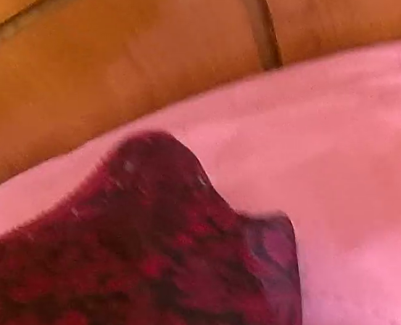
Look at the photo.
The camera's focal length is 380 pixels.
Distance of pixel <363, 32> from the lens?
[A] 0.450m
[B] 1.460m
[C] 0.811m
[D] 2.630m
[A] 0.450m

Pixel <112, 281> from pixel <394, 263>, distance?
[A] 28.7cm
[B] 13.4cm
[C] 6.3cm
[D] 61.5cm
[B] 13.4cm

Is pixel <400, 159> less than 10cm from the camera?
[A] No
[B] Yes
[A] No

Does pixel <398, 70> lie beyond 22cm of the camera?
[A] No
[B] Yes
[B] Yes

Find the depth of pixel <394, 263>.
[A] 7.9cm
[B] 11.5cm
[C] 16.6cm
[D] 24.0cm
[C] 16.6cm

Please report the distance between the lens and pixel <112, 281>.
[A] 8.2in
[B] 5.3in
[B] 5.3in

